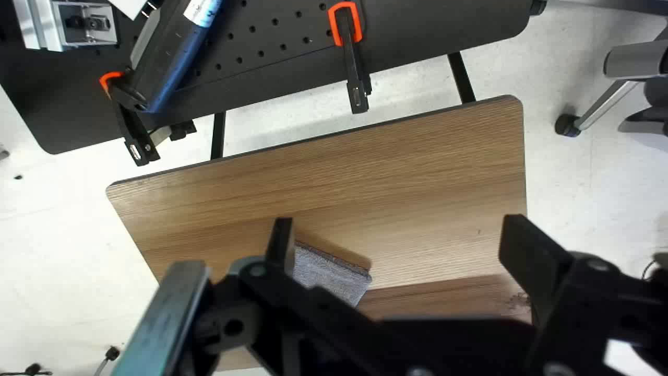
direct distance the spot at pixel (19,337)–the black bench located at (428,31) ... 2.39 m
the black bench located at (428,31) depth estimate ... 0.43 m
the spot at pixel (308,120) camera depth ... 1.23 m
